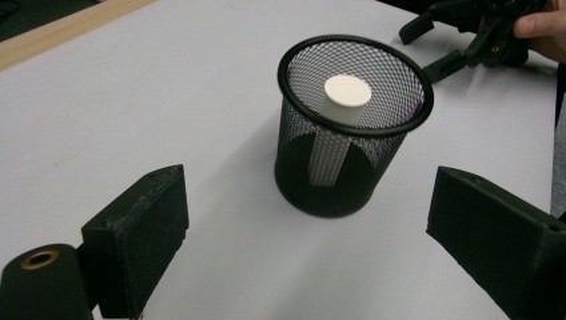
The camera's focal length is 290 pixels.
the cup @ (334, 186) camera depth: 189 millimetres.
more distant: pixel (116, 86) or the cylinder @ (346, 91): Pixel (116, 86).
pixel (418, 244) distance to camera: 212 millimetres.
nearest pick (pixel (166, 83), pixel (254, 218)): Pixel (254, 218).
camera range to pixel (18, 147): 244 millimetres.
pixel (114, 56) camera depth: 328 millimetres.
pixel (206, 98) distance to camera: 295 millimetres.
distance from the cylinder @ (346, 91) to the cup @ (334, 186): 61 millimetres.
